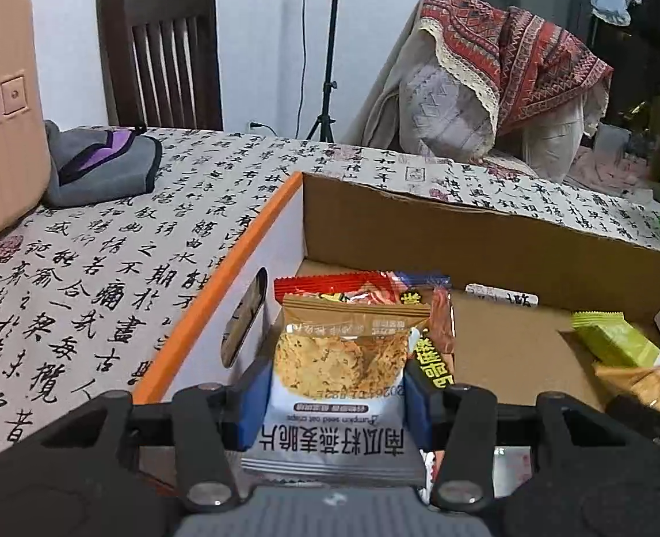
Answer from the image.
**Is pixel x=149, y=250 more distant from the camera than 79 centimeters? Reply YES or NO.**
NO.

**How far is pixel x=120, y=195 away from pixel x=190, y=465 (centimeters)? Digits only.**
38.0

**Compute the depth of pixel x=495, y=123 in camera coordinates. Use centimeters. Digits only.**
87.0

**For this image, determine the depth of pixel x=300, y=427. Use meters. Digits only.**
0.126

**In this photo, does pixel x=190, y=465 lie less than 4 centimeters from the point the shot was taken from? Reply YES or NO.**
NO.

